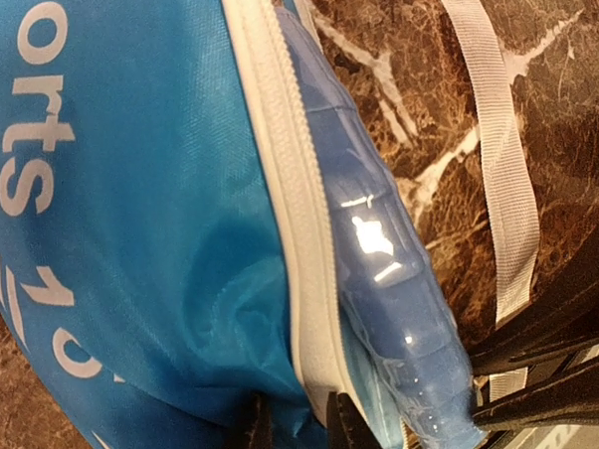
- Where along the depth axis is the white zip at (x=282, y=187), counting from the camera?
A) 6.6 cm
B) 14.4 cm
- A)
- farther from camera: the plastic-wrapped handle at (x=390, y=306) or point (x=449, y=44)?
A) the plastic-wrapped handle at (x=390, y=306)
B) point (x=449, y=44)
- B)
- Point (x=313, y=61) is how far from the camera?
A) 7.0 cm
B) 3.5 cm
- A)
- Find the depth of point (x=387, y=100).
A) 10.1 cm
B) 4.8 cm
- A)
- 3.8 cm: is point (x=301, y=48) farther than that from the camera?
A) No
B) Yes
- B)
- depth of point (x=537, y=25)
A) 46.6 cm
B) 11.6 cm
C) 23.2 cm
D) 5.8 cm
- B)
